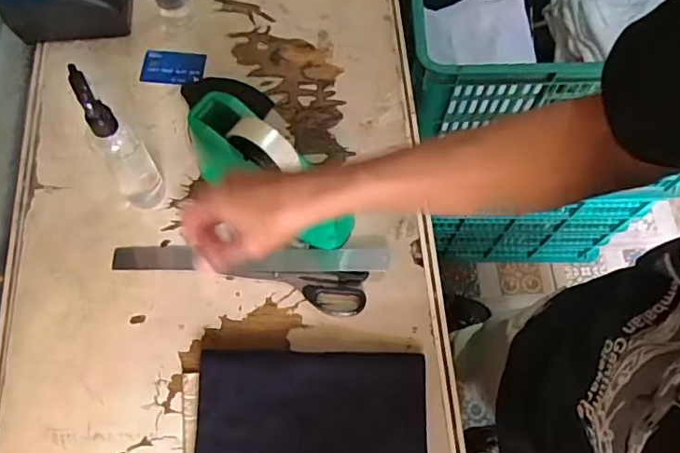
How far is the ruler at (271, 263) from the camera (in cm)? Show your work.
Edge pixels: (113, 258), (389, 258)
Real size: about 31.7 cm
Size in pixels = 389 - 113 = 276 px
Focal length: about 530 px
Depth = focal length * real size / size in pixels = 530 * 31.7 / 276 = 60.9 cm
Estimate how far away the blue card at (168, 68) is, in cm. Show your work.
Edge pixels: (141, 66), (204, 71)
Real size: about 8.4 cm
Size in pixels = sqrt((204 - 141)^2 + (71 - 66)^2) = 63 px
Depth = focal length * real size / size in pixels = 530 * 8.4 / 63 = 70.7 cm
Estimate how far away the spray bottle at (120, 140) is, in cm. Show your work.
Edge pixels: (72, 63), (150, 209)
Real size: about 17.6 cm
Size in pixels = sqrt((150 - 72)^2 + (209 - 63)^2) = 166 px
Depth = focal length * real size / size in pixels = 530 * 17.6 / 166 = 56.2 cm
